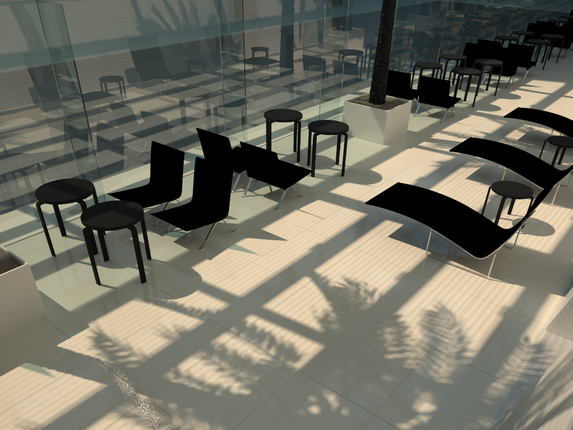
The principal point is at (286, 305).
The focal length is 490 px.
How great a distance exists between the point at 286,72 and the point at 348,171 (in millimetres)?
2383

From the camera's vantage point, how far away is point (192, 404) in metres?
4.28

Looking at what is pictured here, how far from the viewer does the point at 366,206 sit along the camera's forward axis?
7457 millimetres

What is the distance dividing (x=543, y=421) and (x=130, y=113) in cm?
671

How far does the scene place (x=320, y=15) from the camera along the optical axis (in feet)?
30.5

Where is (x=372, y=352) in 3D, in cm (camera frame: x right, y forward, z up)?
(86, 486, -46)

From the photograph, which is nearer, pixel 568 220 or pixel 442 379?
pixel 442 379

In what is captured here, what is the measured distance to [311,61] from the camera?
9.63 m

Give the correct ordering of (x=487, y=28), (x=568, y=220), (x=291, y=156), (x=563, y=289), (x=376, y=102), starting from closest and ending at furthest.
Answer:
(x=563, y=289), (x=568, y=220), (x=291, y=156), (x=376, y=102), (x=487, y=28)

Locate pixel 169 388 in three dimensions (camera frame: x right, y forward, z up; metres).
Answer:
(-1.06, 4.43, -0.75)

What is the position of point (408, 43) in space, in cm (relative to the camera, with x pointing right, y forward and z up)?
(285, 1142, 614)

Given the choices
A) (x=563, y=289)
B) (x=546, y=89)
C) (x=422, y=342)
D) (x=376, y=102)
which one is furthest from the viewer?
(x=546, y=89)

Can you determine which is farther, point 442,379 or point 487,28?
point 487,28

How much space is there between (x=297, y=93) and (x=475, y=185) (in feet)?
13.0

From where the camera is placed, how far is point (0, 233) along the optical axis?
6.23 meters

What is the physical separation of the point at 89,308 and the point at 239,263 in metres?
1.84

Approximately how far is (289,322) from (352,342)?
714 mm

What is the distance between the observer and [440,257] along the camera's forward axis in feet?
20.7

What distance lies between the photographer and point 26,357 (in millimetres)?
4714

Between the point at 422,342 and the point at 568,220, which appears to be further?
the point at 568,220

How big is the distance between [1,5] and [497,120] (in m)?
9.85

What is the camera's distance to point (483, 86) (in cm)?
1362

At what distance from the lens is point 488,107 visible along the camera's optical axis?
469 inches
